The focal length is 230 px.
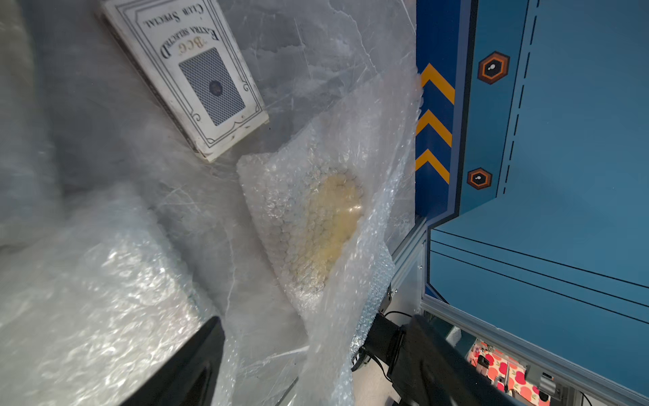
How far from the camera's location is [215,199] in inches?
7.52

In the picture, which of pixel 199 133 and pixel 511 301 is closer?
pixel 199 133

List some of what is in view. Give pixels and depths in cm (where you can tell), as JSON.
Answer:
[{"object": "bubble wrap sheet", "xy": [336, 288]}, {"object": "small white card box", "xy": [186, 70], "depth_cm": 14.4}, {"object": "yellow dark-patterned plate", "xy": [330, 225]}]

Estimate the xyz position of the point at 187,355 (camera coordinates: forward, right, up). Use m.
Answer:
(0.070, -0.040, -0.045)

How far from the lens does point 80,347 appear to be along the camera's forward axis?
0.114 metres

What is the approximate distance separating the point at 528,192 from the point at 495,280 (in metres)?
0.236

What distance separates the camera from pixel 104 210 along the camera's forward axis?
0.106 meters

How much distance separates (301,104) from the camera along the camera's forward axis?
0.777 ft

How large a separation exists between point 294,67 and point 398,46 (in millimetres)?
217

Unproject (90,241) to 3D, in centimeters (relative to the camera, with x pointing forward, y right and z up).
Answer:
(10.3, -10.3, -1.8)

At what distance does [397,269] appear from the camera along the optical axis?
0.518 metres

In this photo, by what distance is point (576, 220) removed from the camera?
402mm

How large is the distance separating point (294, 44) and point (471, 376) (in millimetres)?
251

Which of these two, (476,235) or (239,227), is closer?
(239,227)

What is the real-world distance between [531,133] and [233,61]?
48.5cm

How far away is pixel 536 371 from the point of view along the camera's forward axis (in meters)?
0.671

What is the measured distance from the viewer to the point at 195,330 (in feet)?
0.540

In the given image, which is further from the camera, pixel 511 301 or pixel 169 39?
pixel 511 301
